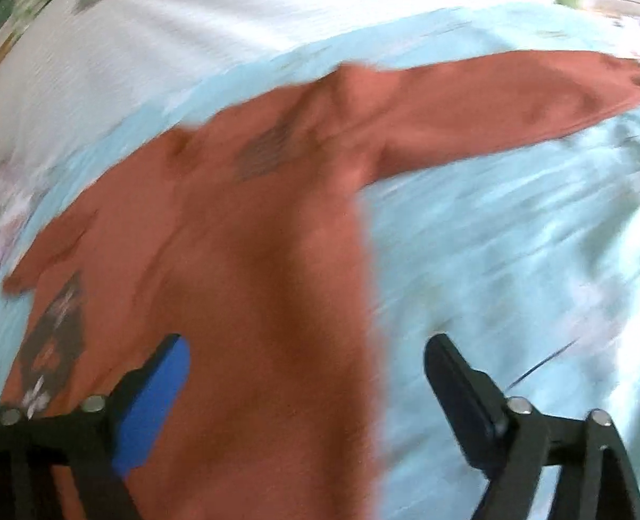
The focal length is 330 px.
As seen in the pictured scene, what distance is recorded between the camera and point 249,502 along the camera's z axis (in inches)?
5.53

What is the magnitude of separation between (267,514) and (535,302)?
0.655 ft

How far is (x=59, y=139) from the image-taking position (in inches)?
22.48

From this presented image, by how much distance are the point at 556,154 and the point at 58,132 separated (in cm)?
93.0

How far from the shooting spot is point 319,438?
0.511ft

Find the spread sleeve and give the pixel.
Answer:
(510, 105)

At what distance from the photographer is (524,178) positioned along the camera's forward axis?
0.24 m

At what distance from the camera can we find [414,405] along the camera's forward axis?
0.540ft

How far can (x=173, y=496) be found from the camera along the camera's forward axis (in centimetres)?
15.1

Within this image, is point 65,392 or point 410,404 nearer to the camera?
point 410,404

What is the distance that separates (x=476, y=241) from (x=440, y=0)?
0.52 metres

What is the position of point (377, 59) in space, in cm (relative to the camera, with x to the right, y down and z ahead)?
(10.5, -34.9, 49.0)

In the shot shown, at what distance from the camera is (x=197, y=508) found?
142mm

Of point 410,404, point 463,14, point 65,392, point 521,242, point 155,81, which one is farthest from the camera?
point 155,81

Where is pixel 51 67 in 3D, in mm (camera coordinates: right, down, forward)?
(-591, -424, 445)

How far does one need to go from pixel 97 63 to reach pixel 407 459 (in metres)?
0.78

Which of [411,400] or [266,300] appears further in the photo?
[266,300]

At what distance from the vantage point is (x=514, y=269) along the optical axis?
194 mm
